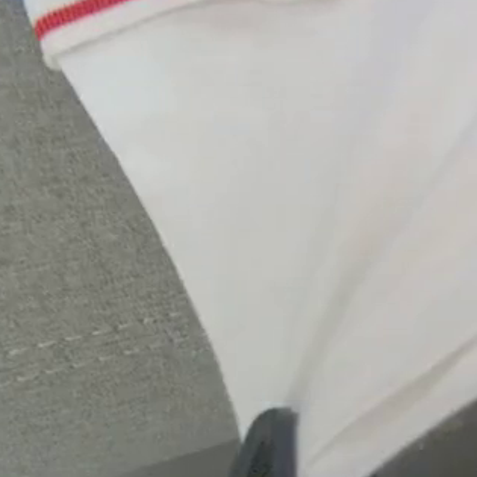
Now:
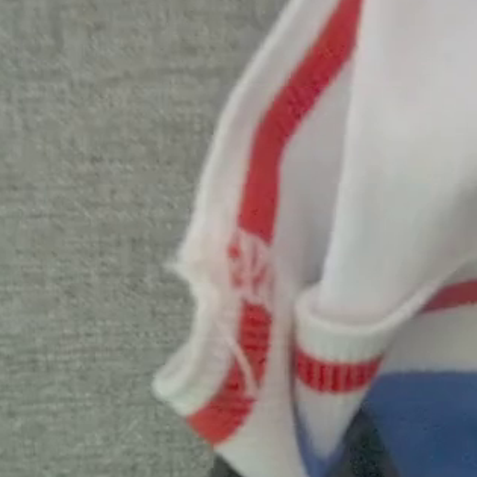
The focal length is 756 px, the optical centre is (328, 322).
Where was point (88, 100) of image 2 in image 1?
out of view
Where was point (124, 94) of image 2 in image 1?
out of view
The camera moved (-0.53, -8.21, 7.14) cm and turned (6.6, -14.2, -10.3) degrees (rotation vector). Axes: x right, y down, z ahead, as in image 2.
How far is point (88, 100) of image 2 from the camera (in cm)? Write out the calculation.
Match in image 1: out of view, so can't triangulate
Depth ≈ 10.4 cm
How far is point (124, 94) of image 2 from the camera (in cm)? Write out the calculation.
Match in image 1: out of view, so can't triangulate
Depth ≈ 10.4 cm
